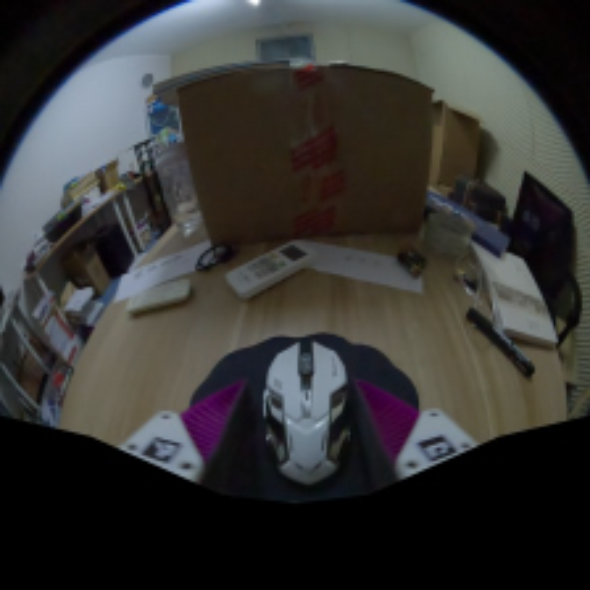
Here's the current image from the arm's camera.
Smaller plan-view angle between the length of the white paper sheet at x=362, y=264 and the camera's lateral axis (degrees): 26 degrees
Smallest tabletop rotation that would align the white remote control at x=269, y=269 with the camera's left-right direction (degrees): 38 degrees
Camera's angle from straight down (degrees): 47 degrees
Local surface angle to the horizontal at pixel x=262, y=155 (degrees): 89 degrees
